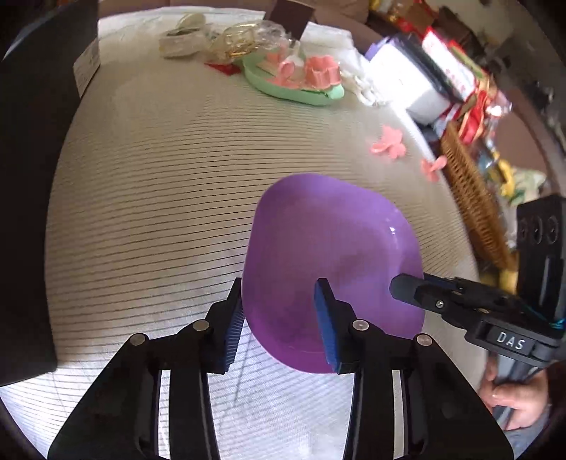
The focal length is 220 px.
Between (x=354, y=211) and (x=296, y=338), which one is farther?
(x=354, y=211)

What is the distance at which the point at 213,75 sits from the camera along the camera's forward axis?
7.66 inches

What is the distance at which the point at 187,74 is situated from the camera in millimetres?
182

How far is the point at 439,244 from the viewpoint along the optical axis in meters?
0.227

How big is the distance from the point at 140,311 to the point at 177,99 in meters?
0.185

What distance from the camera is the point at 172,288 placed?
115mm

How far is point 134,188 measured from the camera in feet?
0.416

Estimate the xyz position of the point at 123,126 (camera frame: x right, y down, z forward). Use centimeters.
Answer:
(-13.7, -8.9, 13.7)

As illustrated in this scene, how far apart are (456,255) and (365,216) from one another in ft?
0.664

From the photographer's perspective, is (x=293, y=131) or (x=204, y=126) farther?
(x=293, y=131)

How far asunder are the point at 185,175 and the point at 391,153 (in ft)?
0.782

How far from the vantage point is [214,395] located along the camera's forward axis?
99mm

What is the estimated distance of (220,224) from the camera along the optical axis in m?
0.141

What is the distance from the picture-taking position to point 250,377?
0.111 m

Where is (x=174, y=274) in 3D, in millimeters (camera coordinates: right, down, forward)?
(-65, 28, 119)

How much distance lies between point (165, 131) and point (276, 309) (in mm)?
161

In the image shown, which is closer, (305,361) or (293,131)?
(305,361)
